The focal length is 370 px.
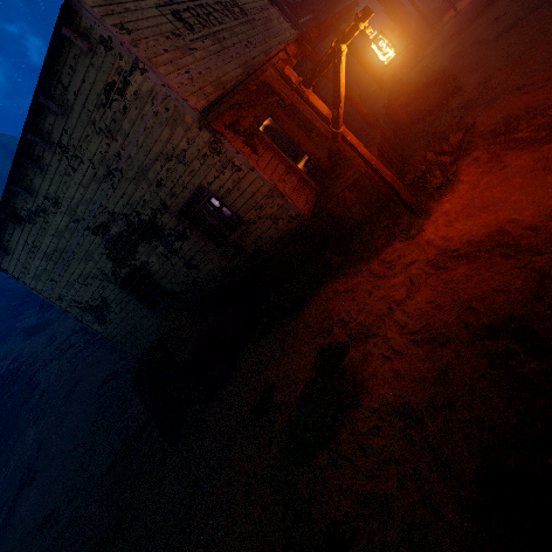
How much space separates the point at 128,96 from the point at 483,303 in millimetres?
7947

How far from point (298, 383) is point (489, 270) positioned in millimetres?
3370

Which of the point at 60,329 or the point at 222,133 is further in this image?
the point at 60,329

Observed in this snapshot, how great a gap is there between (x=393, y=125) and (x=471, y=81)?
2.15 meters

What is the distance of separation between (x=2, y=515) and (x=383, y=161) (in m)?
22.3

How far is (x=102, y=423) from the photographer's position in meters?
16.8

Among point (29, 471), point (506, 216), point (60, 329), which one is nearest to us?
point (506, 216)

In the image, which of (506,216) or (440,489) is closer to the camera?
(440,489)

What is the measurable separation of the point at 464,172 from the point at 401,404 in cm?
444

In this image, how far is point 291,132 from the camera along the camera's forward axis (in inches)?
409

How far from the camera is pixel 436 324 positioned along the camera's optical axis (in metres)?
4.46

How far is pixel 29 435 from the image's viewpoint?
21.8 metres

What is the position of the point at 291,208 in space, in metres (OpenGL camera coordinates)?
(0.40, 1.56, -8.65)

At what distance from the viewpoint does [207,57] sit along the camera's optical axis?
9326mm

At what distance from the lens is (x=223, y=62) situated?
9.71 meters

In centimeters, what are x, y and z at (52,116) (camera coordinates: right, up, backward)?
(-517, 372, -898)

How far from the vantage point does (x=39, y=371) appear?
26.2 metres

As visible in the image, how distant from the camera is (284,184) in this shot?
28.7ft

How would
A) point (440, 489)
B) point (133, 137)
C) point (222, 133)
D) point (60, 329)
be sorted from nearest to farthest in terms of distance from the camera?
point (440, 489)
point (222, 133)
point (133, 137)
point (60, 329)

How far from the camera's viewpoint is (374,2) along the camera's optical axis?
98.2 ft

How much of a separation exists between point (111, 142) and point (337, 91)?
5.94 m

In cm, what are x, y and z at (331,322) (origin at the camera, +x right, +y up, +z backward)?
(102, -83, -667)

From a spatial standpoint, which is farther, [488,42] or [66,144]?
[488,42]
